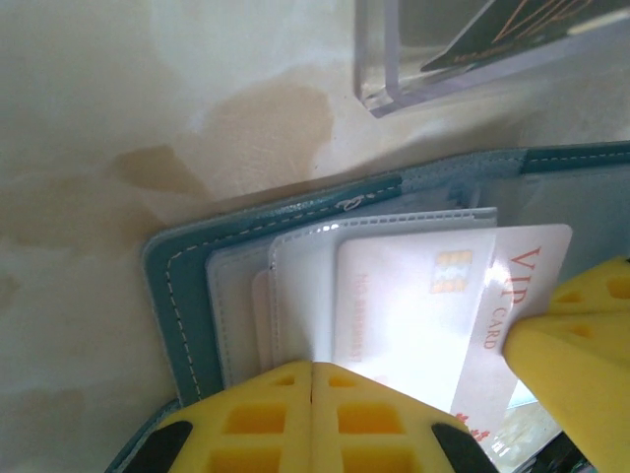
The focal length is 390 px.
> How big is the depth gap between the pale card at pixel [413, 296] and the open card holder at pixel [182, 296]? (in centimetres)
2.0 centimetres
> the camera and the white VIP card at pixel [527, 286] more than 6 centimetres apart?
Yes
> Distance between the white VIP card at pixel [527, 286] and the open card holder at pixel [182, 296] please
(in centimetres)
7.9 centimetres
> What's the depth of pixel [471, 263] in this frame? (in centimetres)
8.8 centimetres
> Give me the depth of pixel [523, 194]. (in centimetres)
10.3 centimetres
